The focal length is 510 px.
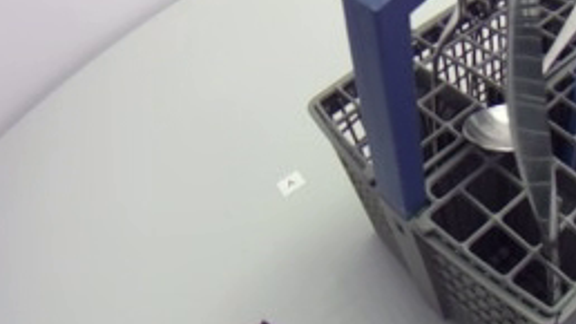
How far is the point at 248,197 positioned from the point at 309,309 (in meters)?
0.106

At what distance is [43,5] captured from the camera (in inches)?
22.18

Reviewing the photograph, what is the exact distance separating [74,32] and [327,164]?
0.425 m

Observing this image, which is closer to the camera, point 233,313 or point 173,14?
point 233,313

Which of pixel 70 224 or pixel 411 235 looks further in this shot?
pixel 70 224

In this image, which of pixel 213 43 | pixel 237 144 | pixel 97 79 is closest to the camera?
pixel 237 144

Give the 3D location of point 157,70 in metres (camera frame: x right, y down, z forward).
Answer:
(-0.146, -0.100, 0.539)

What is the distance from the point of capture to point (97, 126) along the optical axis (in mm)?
522

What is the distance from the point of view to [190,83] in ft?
1.634

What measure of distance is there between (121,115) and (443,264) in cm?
41.1

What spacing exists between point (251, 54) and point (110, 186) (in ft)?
0.597

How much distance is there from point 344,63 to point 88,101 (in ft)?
1.031

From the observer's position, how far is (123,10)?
61.9 cm

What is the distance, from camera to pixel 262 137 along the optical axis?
41.3 centimetres

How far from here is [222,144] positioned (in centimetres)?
42.6

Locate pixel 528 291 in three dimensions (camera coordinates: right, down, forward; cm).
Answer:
(8.0, 4.4, 15.2)

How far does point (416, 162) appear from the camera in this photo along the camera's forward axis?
0.162m

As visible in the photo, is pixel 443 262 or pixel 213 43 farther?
pixel 213 43

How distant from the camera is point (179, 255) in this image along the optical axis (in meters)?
0.371

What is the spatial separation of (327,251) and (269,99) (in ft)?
0.537

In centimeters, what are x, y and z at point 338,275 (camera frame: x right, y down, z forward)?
(3.0, 7.1, 31.1)

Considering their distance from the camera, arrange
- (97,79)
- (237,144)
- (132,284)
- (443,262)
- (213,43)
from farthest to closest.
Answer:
(97,79) → (213,43) → (237,144) → (132,284) → (443,262)

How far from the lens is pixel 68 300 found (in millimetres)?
392
